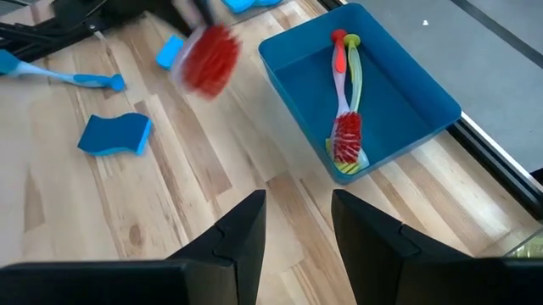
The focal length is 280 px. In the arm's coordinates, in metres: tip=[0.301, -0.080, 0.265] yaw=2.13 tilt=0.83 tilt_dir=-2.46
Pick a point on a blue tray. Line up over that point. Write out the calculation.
Blue tray: pixel (407, 77)
Going straight down, the gripper lands at: (314, 260)
Gap right in the picture: about 0.154 m
Gap up in the picture: about 0.254 m
Picture right, in the arm's axes = (cos(yaw), sin(yaw)) = (cos(2.13), sin(2.13)) = (-0.531, 0.848)
Picture up, in the arm's axes = (-sin(yaw), cos(yaw)) = (-0.848, -0.531)
Move = gap right * picture right + gap up * picture up = 0.154 * (-0.531, 0.848) + 0.254 * (-0.848, -0.531) = (-0.297, -0.004) m
Goal = tip + move = (0.301, -0.080) + (-0.297, -0.004) = (0.004, -0.084) m
Distance to move = sqrt((-0.297)^2 + (-0.004)^2) = 0.297 m
Lined up before moving (within 0.02 m)? 0.297 >= 0.02, so no
